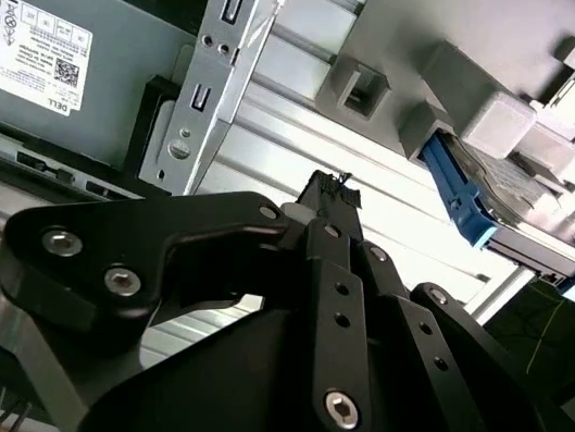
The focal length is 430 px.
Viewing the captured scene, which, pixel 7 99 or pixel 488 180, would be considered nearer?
pixel 7 99

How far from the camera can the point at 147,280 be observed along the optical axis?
0.075 metres

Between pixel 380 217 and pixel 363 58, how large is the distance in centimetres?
14.6

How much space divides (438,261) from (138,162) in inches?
12.68

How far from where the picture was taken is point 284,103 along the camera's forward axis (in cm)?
35.5

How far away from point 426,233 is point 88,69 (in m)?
0.320

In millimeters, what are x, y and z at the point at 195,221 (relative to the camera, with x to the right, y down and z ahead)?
(-20, 1, 97)

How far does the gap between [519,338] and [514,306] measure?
0.162 metres

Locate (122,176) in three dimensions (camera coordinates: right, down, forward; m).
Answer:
(-0.082, -0.019, 0.215)

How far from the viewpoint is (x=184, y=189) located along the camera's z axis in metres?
0.206

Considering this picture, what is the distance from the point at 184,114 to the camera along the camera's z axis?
0.186m

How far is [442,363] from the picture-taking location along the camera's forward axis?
0.276 ft

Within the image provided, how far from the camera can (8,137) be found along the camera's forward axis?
206mm

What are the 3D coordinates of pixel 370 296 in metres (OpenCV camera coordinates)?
(0.021, 0.021, 0.109)

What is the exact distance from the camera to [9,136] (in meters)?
0.207

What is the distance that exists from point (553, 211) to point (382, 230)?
0.160 metres

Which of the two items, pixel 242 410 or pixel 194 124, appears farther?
pixel 194 124

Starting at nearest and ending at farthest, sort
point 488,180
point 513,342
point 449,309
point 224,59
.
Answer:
point 449,309, point 224,59, point 488,180, point 513,342

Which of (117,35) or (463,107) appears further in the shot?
(463,107)

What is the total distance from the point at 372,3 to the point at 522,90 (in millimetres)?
133

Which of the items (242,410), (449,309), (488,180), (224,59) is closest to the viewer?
(242,410)

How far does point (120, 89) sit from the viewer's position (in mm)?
197

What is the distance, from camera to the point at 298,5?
0.315m
